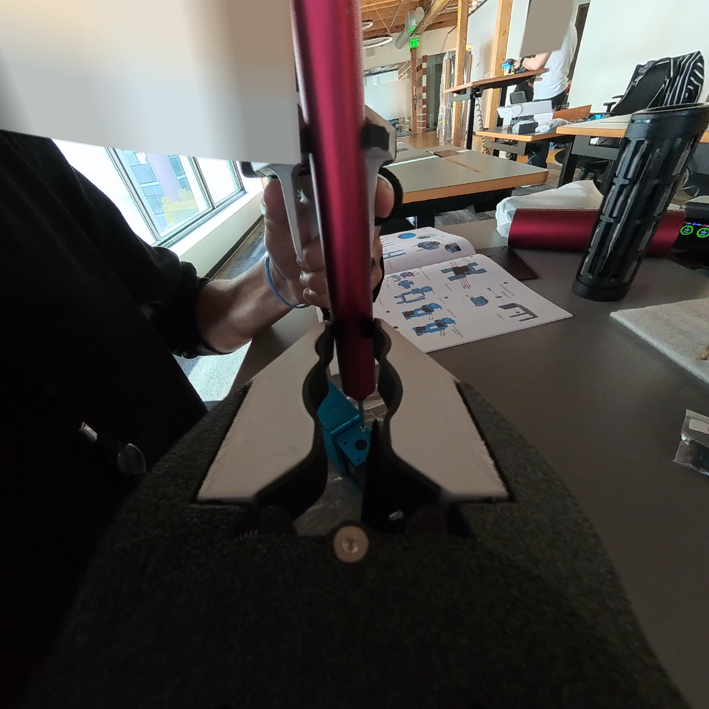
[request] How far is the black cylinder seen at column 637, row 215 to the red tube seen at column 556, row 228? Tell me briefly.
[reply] Approximately 16 cm.
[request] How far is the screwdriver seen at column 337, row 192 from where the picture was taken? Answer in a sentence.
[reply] It's roughly 10 cm from the lens.
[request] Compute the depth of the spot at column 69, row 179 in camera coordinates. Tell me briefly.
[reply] Around 27 cm.
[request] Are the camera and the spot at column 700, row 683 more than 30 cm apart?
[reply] no
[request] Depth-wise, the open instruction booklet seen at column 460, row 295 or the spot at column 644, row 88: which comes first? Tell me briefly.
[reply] Closer: the open instruction booklet seen at column 460, row 295
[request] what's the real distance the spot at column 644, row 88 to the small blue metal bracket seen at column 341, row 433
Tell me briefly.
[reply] Just about 377 cm.
